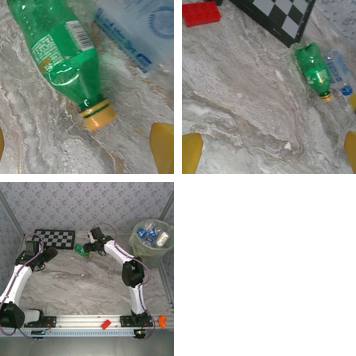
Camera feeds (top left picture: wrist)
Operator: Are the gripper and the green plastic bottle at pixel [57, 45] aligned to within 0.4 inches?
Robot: no
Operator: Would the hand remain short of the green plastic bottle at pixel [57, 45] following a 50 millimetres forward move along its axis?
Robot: yes
